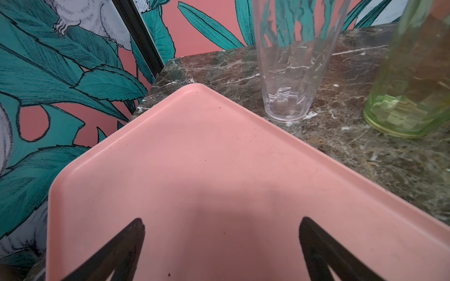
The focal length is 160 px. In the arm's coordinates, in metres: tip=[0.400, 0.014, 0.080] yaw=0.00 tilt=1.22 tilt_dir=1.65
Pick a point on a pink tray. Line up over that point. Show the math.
Pink tray: at (221, 183)
Going straight down, the gripper lands at: (234, 249)
Error right in the image ~ -0.011 m
Error up in the image ~ 0.061 m
Image right, in the arm's axes = (cos(yaw), sin(yaw)) = (cos(0.00), sin(0.00)) = (1.000, 0.000)
Image up, in the arm's axes = (-sin(yaw), cos(yaw)) = (0.000, 1.000)
Move = error right * image right + error up * image up = -0.011 * (1.000, 0.000) + 0.061 * (0.000, 1.000) = (-0.011, 0.061) m
Target = tip + move = (0.400, 0.014) + (-0.011, 0.061) = (0.389, 0.075) m
Length of the move = sqrt((-0.011)**2 + 0.061**2) = 0.062 m
Lined up already (within 0.02 m)? 0.062 >= 0.02, so no
